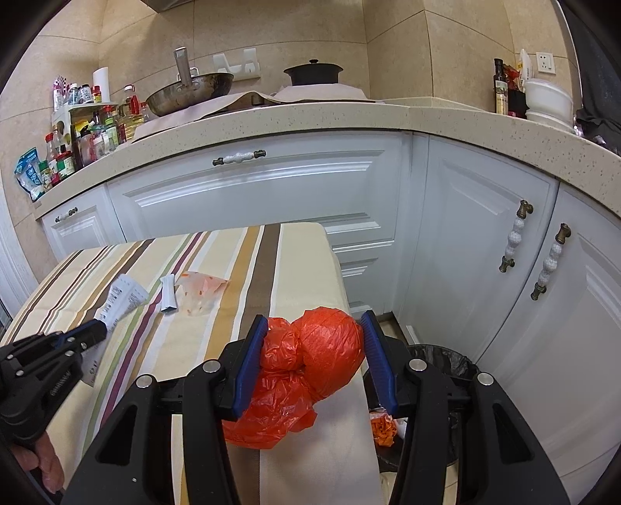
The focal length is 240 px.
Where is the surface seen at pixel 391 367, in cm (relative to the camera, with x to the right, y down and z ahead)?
(2.7, 3.7, 7.4)

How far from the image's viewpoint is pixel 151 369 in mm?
181

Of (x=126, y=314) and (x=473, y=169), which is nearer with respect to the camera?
(x=126, y=314)

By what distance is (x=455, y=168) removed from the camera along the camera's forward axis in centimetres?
39.4

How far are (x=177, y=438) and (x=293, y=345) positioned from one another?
0.148 metres

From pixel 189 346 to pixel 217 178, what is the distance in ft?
1.351

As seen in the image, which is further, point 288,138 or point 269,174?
point 269,174

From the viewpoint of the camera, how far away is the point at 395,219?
638 millimetres

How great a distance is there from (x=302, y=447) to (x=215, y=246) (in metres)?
0.337

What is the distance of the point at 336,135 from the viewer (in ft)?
1.585

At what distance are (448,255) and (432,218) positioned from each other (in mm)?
101

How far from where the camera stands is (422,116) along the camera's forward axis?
0.410 metres

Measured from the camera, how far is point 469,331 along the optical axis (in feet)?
1.349

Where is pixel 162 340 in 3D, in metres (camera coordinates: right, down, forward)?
(-0.168, 0.088, 0.214)

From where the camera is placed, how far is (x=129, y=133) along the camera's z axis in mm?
589

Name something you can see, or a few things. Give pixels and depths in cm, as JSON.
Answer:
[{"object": "orange bag", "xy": [311, 357], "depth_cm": 10.0}, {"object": "bin", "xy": [446, 361], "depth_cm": 41.1}]

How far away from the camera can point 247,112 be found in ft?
1.340

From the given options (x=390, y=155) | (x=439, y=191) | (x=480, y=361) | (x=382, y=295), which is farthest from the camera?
(x=382, y=295)
